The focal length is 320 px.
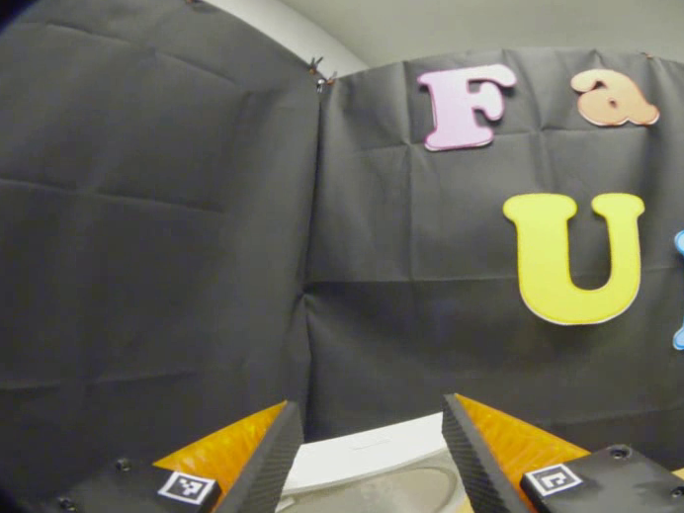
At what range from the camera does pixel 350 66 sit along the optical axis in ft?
7.963

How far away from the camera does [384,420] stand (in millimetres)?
699

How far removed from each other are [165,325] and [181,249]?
194 mm

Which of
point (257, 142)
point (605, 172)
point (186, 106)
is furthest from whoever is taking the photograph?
point (257, 142)

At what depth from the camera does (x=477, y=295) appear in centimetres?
65.8

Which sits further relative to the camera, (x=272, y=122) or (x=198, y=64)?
(x=272, y=122)

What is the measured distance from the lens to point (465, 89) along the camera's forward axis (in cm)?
79.7

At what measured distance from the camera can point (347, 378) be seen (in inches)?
30.61

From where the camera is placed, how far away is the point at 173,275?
62.1 cm

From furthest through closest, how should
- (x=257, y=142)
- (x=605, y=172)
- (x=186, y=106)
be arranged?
(x=257, y=142) > (x=186, y=106) > (x=605, y=172)

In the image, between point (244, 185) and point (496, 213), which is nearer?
point (496, 213)

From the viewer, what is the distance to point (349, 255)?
86.4 cm

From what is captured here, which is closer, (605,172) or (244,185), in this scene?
(605,172)

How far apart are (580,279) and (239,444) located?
28.06 inches

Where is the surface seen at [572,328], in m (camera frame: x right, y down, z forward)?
(0.492, 0.174, 0.526)

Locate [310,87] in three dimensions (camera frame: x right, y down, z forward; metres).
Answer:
(-0.133, -0.754, 1.072)

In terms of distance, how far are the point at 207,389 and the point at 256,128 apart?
81.2cm

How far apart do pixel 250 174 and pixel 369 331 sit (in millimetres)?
573

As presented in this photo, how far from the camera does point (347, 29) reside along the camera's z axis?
2135 millimetres

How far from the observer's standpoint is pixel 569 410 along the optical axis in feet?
1.594

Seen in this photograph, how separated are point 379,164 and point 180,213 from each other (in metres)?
0.578

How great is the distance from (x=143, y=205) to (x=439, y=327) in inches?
28.90

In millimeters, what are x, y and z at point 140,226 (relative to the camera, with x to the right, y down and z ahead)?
(-429, -74, 570)
